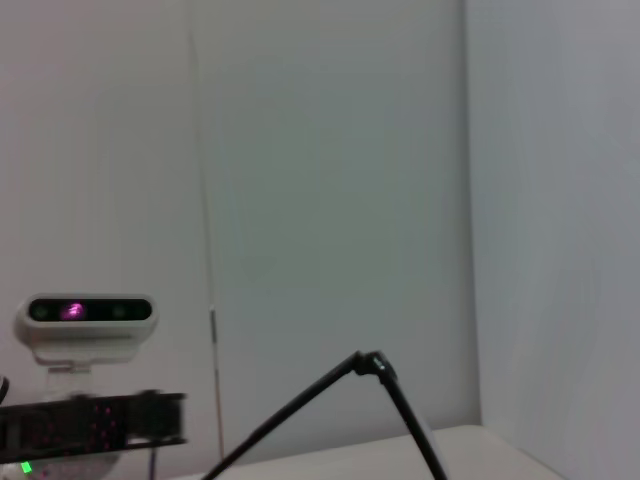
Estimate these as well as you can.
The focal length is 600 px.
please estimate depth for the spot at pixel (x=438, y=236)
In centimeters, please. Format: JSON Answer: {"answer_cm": 82.9}
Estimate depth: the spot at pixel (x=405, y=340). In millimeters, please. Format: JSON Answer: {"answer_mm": 838}
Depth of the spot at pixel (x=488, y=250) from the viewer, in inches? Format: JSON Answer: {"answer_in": 30.8}
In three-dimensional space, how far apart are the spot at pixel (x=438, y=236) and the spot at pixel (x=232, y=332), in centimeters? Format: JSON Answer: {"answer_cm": 30.5}
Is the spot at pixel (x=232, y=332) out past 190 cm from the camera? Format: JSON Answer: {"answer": false}
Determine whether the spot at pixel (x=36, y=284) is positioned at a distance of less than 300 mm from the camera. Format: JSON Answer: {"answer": false}
